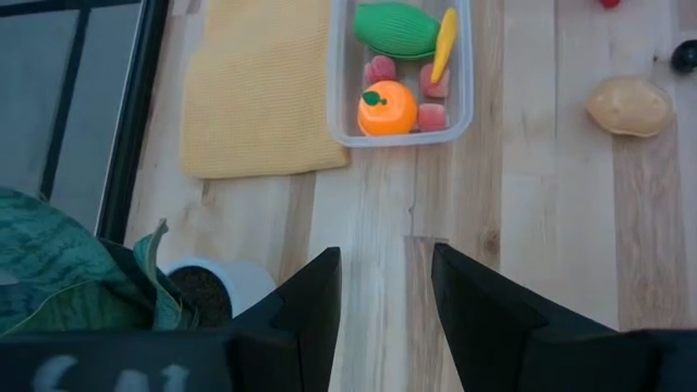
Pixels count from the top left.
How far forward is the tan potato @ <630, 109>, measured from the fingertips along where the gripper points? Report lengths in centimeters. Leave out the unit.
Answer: 18.0
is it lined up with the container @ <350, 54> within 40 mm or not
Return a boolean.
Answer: False
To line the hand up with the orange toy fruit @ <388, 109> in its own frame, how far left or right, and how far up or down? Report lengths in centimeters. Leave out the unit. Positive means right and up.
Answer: [2.0, 2.5]
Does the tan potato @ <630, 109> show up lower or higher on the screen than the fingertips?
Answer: Higher
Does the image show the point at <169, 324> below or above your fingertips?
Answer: Below
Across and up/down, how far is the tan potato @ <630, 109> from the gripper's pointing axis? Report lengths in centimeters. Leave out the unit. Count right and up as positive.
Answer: [20.3, 2.9]
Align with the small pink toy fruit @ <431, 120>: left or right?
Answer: right
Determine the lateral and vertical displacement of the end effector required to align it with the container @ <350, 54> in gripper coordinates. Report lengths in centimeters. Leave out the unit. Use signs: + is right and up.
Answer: [-1.3, 7.1]
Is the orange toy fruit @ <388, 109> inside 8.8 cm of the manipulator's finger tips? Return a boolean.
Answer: False
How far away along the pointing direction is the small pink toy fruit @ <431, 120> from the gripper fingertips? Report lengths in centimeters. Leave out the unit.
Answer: 22.5
